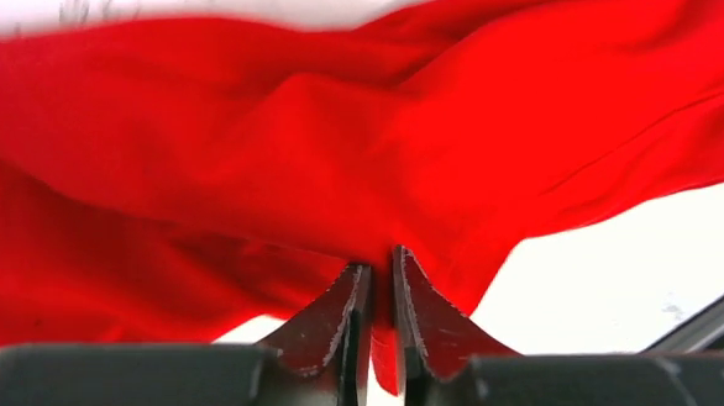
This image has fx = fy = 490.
the red cloth at [179, 165] distance from fingertips - 7 cm.
